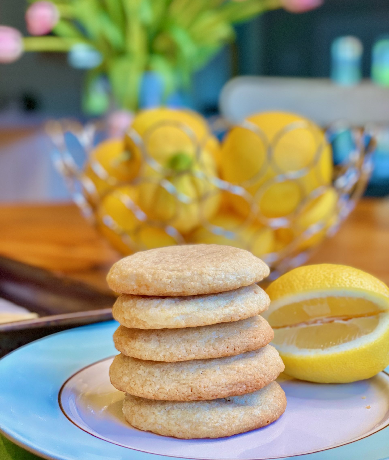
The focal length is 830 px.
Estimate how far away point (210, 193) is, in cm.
51.5
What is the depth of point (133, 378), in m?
0.360
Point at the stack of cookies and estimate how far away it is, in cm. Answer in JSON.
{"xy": [194, 342], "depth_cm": 35.4}
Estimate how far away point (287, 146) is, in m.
0.524
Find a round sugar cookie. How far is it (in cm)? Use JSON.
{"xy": [196, 375], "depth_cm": 35.3}
